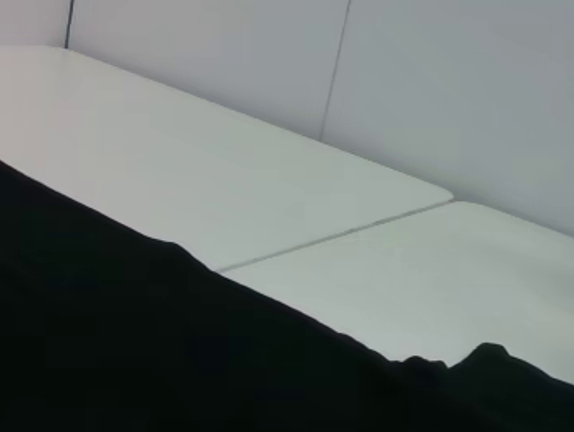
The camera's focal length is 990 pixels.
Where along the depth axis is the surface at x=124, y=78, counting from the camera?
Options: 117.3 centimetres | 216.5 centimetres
117.3 centimetres

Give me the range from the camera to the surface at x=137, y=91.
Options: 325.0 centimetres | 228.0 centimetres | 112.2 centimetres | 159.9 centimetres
112.2 centimetres

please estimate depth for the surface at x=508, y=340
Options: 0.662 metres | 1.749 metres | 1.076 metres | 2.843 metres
0.662 metres

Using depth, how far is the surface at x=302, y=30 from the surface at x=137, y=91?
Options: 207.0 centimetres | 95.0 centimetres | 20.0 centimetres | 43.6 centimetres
20.0 centimetres

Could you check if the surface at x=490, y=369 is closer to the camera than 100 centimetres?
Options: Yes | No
Yes

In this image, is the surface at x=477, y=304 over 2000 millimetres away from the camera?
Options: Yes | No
No

